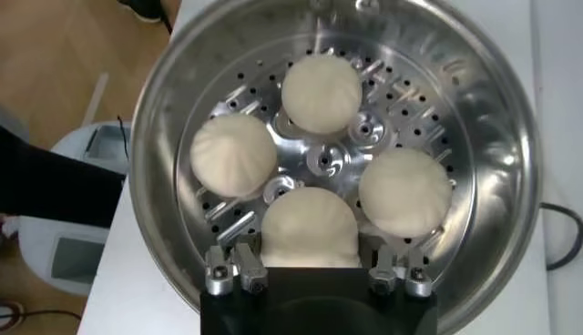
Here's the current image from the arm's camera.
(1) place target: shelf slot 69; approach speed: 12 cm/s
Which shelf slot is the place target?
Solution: The place target is shelf slot 69.
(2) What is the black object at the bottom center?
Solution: A robot gripper
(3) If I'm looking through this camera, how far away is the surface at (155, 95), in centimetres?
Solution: 24
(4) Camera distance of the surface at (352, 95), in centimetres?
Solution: 26
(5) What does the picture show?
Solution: A robot gripper is positioned over a round metal steamer holding pale, pleated buns on a white table.
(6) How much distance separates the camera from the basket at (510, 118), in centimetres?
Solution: 22
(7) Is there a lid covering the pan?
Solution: No, the pan is uncovered.
